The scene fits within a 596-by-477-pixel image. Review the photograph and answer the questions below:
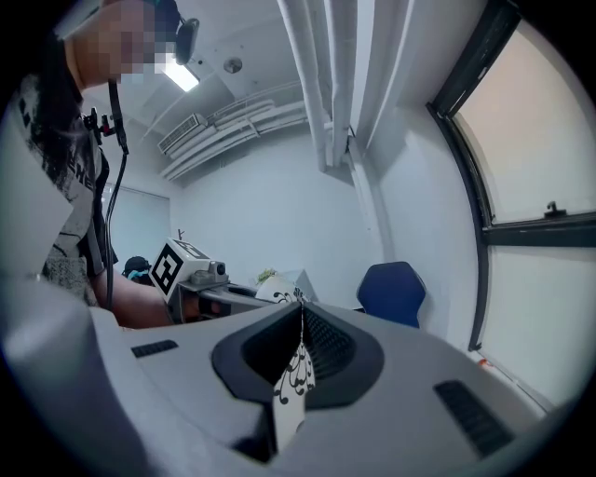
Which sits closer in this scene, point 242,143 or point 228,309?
point 228,309

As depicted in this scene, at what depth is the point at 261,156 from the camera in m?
1.939

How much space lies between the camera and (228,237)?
6.577 ft

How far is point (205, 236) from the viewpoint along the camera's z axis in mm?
2095

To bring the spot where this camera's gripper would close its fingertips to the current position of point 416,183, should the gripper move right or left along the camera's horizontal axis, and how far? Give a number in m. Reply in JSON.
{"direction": "right", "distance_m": 0.736}

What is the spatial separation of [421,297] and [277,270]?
1584 millimetres

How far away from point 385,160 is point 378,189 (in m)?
0.364

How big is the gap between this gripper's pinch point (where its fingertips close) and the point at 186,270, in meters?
0.145

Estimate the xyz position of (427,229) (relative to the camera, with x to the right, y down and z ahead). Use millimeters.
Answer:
(790, -43, 691)

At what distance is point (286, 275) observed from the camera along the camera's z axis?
164.8 centimetres

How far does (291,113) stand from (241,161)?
1.061m

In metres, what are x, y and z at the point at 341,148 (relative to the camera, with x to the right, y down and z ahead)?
(0.423, -0.902, 1.273)

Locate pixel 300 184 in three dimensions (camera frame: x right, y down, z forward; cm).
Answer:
(0.4, -69.2, 181.6)

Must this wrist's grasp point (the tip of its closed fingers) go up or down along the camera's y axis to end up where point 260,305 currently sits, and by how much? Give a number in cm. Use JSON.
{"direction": "down", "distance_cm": 2.6}

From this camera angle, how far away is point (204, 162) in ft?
7.158

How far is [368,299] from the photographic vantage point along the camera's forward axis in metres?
0.878

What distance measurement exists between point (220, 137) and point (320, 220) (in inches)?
72.30

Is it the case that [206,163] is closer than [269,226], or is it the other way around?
[269,226]

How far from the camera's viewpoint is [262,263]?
189.6cm

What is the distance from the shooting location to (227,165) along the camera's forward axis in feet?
6.760

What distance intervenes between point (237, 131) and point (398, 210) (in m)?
2.224

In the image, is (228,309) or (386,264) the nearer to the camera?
(228,309)

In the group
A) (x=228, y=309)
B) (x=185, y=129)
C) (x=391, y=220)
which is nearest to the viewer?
(x=228, y=309)

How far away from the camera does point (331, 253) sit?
1.729 meters

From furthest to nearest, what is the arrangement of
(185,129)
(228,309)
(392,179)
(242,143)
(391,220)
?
(242,143) > (185,129) > (391,220) > (392,179) > (228,309)

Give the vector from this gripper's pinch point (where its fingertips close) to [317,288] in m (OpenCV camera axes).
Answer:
(0.229, 0.620, 1.651)

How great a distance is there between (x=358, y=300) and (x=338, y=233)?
3.119 ft
